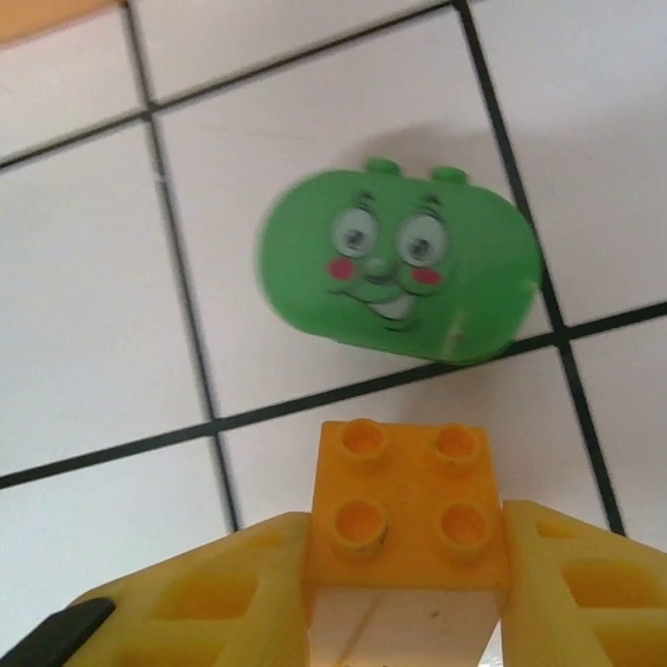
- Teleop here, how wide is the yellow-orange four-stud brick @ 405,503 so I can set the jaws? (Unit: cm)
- 3.0 cm
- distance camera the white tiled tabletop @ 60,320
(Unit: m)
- 0.169 m
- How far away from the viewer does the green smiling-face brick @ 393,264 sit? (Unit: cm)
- 11.9 cm
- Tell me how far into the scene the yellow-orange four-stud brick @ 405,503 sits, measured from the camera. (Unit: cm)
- 8.8 cm
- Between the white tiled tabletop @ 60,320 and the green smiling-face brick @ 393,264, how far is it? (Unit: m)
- 0.115 m
